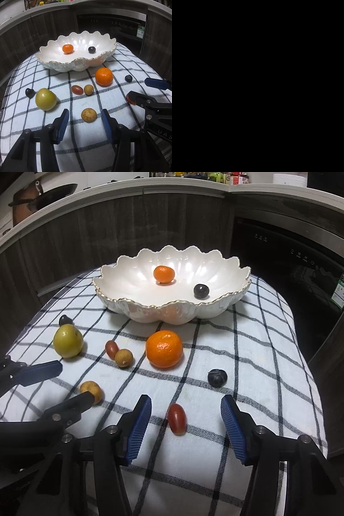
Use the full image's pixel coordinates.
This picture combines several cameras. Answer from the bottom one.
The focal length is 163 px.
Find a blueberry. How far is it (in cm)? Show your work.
Position in the image: (217, 377)
Edge pixels: (207, 378), (227, 378)
Size in the image = 227 − 207 = 20 px
Actual size ≈ 2.2 cm
Distance from the camera = focal length × actual size ÷ size in the image = 163 × 2.2 ÷ 20 = 17.9 cm
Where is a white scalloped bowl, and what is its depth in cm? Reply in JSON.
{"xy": [136, 310], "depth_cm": 18.5}
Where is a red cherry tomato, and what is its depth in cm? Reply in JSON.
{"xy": [176, 418], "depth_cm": 14.1}
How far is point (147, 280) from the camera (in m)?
0.341
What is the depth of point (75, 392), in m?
0.165
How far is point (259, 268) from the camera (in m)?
0.528
